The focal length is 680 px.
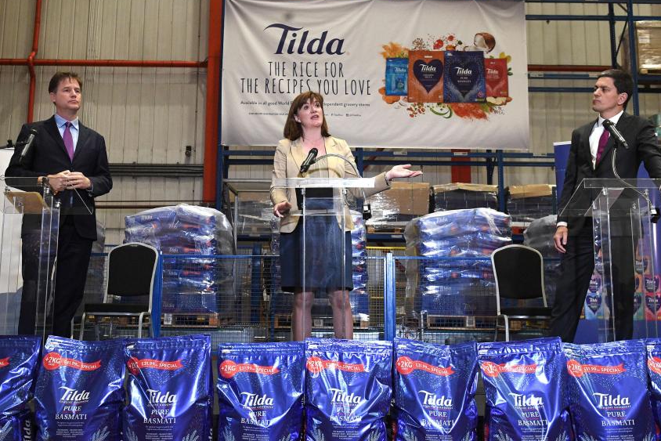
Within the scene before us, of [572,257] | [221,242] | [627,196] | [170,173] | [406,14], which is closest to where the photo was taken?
[627,196]

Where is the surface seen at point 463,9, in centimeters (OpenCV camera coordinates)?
(135, -216, 698)

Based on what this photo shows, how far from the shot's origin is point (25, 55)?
901cm

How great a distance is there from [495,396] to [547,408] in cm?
17

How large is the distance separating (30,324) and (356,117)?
4.52 metres

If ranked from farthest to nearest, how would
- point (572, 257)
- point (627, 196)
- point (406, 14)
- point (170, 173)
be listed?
point (170, 173) > point (406, 14) > point (572, 257) > point (627, 196)

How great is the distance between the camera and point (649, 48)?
7388 mm

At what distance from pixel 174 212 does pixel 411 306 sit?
1887mm

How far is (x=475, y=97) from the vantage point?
22.3 feet

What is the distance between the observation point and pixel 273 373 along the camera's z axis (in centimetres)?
233

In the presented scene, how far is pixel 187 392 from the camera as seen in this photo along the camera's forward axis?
7.53 ft

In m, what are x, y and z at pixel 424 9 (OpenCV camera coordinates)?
(0.96, -2.15, 6.98)

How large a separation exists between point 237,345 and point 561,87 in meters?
6.76

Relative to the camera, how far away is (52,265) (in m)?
2.78

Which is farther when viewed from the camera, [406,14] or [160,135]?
[160,135]

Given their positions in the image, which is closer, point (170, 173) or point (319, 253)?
point (319, 253)

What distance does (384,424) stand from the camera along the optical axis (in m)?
2.34

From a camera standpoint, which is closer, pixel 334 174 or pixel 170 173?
pixel 334 174

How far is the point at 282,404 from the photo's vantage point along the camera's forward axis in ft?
7.48

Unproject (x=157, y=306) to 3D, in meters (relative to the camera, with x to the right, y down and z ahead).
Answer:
(-1.17, 0.58, 4.63)

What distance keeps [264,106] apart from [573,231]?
4.13 m

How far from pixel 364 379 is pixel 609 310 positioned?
1.11 m

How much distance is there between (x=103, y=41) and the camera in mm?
9022
